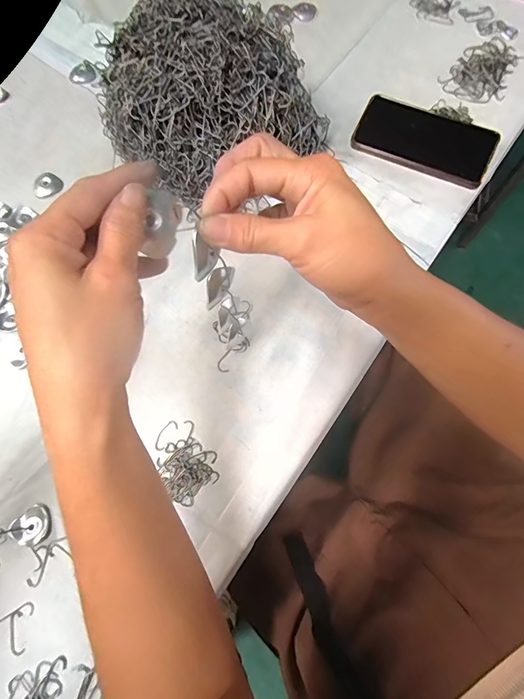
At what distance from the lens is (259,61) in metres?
0.380

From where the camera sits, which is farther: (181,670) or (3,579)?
(3,579)

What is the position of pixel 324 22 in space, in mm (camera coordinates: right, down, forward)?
(93, -487, 543)

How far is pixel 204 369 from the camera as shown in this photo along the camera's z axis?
1.298 ft

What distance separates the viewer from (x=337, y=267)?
0.182 meters

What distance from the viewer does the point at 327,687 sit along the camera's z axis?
0.333 m

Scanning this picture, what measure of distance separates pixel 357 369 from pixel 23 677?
1.362 feet

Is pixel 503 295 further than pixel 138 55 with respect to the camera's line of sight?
Yes

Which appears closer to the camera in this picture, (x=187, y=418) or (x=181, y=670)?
(x=181, y=670)

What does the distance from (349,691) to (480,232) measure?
1376 mm

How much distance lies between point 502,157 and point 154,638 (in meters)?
0.598

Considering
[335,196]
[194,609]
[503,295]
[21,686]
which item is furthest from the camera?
[503,295]

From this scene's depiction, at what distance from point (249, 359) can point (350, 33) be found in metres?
0.516

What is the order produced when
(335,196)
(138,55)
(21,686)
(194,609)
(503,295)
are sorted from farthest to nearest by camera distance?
(503,295), (138,55), (21,686), (194,609), (335,196)

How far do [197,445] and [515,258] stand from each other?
4.521ft

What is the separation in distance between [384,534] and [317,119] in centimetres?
48.5

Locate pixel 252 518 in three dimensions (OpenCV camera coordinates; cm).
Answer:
(-0.9, 16.5, 35.5)

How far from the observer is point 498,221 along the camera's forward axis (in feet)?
4.187

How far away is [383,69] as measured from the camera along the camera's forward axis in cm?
51.7

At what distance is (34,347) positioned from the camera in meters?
0.149

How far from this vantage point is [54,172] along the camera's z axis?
0.474 meters

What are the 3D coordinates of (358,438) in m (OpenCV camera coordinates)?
(0.138, 0.129, 0.524)

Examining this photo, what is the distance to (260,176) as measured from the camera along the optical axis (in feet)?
0.623
